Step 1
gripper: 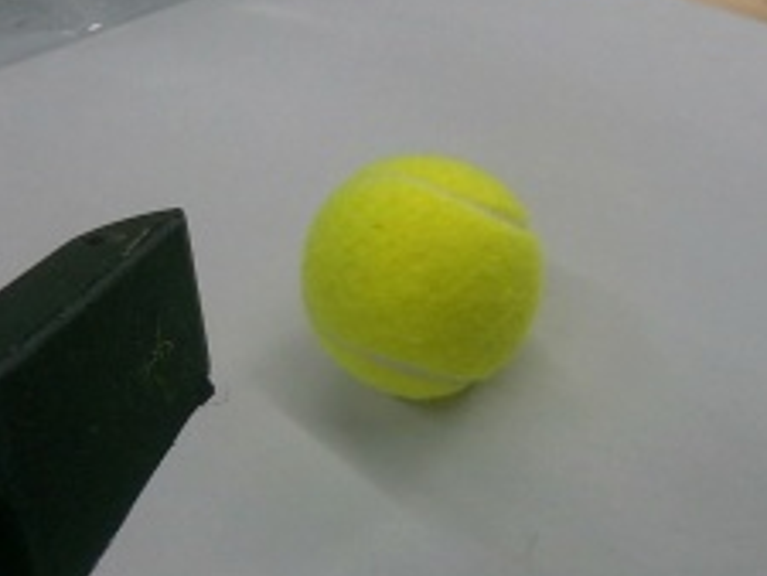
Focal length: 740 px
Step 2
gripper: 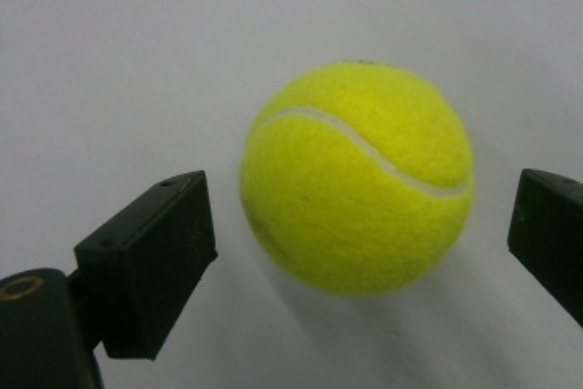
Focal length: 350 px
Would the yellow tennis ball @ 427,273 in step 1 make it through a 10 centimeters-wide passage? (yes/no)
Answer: Yes
